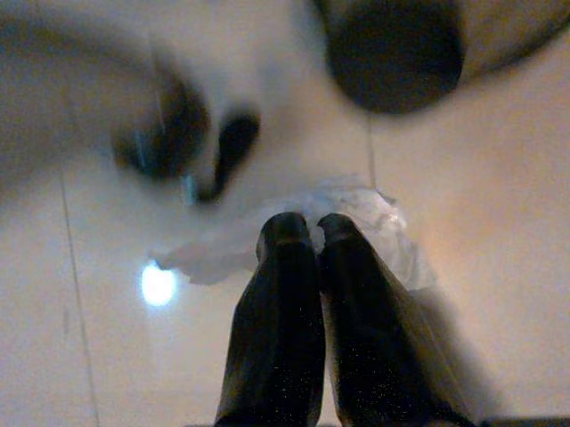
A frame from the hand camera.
[request] Which is further off, the surface at 504,377 or the tiled floor at 81,356?
(1) the tiled floor at 81,356
(2) the surface at 504,377
[reply] (1) the tiled floor at 81,356
[request] What's the camera depth reading for the surface at 87,240?
(1) 15.3 cm
(2) 7.2 cm
(3) 32.5 cm
(4) 69.0 cm
[reply] (4) 69.0 cm
[request] How far would I have to move to get from the tiled floor at 81,356 to the surface at 504,377 in a straight line?
(1) 78.3 cm
(2) 37.3 cm
[reply] (1) 78.3 cm
